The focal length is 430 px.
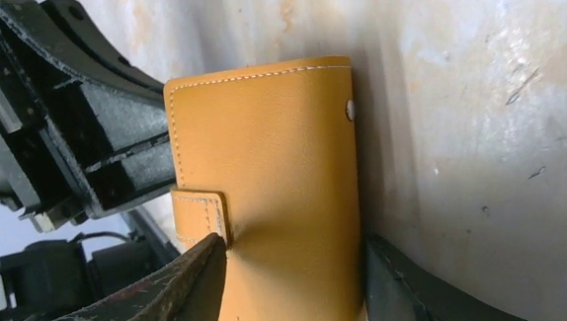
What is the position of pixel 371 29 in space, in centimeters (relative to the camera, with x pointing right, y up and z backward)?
(2.7, 3.9, -12.9)

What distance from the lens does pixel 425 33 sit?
0.112 m

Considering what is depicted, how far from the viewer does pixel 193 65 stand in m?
0.270

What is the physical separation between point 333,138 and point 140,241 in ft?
1.406

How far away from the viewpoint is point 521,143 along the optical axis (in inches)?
3.73

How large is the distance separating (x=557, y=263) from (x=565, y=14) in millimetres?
54

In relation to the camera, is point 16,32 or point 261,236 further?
point 16,32

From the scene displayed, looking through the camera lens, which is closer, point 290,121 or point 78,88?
point 290,121

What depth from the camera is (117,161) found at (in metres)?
0.207

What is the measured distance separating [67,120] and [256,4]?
3.92 inches

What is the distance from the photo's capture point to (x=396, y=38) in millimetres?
122

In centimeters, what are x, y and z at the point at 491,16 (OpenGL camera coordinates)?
(4.7, 3.3, -9.5)

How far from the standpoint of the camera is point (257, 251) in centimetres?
14.8

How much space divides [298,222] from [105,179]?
4.52 inches

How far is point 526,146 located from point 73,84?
184mm

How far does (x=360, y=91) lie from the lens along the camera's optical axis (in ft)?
0.458

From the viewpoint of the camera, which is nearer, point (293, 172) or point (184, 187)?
point (293, 172)

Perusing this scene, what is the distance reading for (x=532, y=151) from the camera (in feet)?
0.304

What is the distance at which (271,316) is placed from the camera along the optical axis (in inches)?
5.85

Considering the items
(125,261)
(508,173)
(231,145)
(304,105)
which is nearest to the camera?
(508,173)

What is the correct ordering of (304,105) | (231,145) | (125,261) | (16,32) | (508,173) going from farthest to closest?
(125,261) → (16,32) → (231,145) → (304,105) → (508,173)

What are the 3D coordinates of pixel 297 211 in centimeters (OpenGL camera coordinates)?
(0.5, -1.6, -13.5)

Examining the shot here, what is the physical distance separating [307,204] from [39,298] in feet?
1.266
